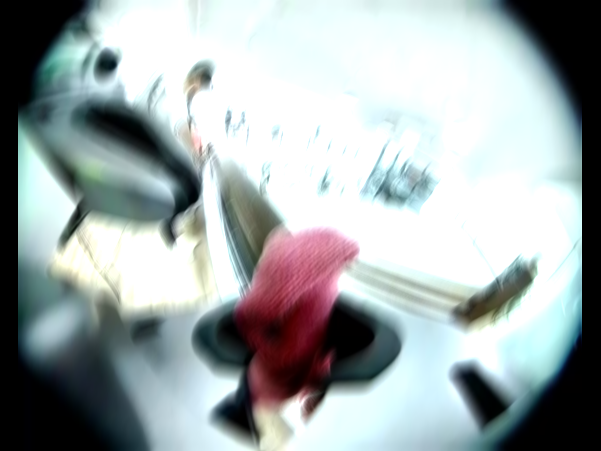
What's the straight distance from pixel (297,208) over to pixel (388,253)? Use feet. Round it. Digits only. 6
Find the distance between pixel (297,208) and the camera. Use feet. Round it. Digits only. 9
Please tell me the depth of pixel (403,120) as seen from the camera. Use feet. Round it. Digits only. 14
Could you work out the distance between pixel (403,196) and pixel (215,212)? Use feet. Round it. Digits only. 27
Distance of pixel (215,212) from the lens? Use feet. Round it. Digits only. 5
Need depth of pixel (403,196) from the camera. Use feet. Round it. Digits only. 20
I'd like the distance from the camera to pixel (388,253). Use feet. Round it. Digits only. 5
